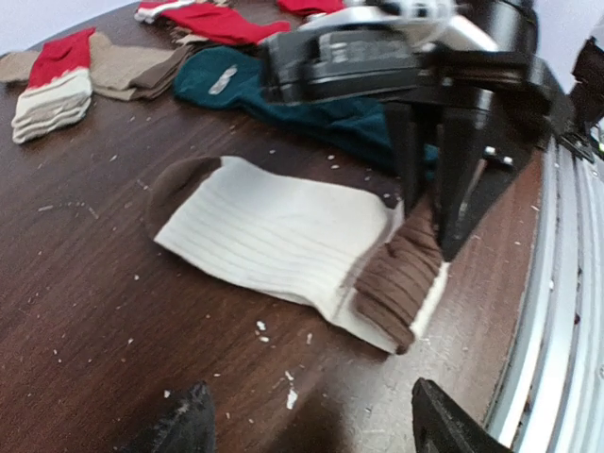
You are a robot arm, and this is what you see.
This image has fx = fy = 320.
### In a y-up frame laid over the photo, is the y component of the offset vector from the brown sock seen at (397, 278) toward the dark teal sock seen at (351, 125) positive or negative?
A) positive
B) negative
A) positive

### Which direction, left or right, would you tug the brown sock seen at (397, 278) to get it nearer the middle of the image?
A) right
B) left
B) left

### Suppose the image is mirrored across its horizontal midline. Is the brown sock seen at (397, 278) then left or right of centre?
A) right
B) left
A) right

